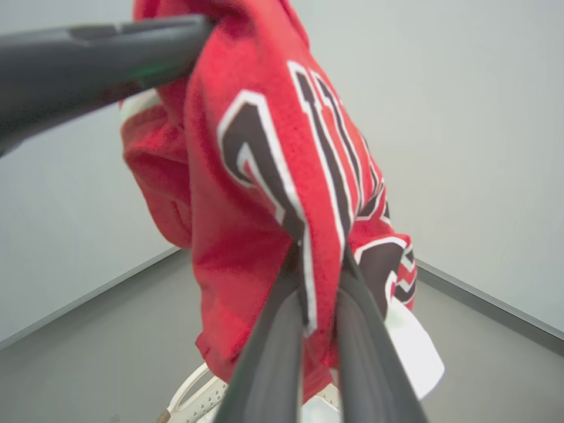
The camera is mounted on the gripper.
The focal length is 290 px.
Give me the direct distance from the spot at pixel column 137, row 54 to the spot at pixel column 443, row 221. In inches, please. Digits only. 26.7
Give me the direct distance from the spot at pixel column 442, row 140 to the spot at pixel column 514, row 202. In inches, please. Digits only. 7.1
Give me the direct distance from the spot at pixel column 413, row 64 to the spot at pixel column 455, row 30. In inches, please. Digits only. 3.4
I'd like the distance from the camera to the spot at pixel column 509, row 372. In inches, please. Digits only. 21.5
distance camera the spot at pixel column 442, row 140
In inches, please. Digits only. 21.7
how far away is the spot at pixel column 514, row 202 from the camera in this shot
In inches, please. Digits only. 20.0
